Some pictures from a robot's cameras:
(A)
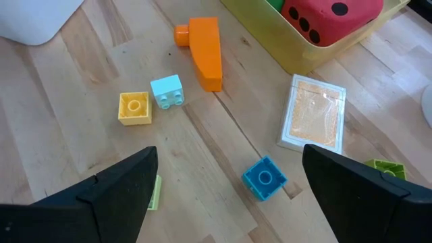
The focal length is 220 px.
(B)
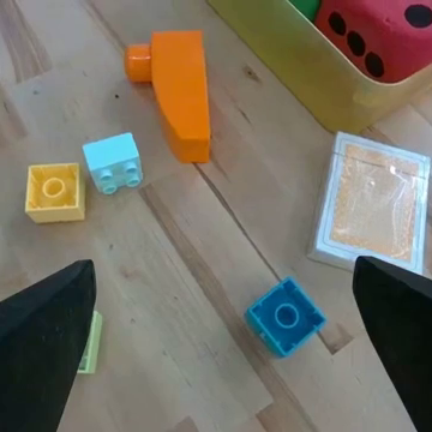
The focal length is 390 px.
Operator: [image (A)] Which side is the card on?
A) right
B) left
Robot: A
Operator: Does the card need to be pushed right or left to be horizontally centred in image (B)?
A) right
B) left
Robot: B
